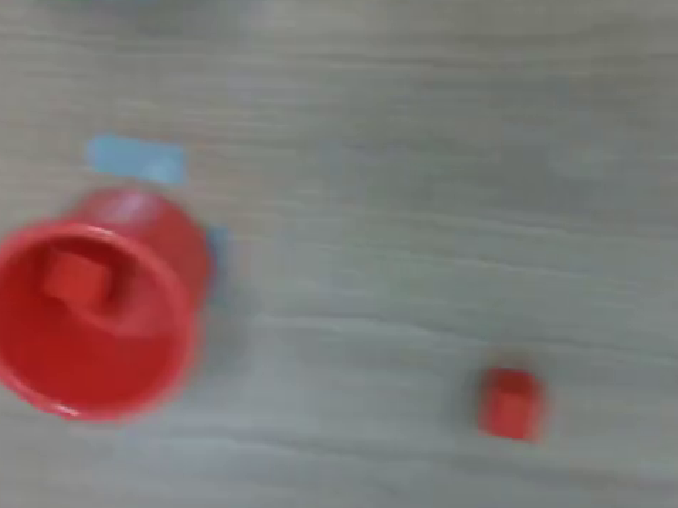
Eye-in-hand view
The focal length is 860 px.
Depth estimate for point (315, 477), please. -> around 47.6 centimetres
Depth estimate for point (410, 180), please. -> around 40.3 centimetres
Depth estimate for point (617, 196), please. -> around 40.0 centimetres
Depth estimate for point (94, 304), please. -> around 41.0 centimetres
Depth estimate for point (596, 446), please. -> around 45.6 centimetres
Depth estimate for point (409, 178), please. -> around 40.3 centimetres
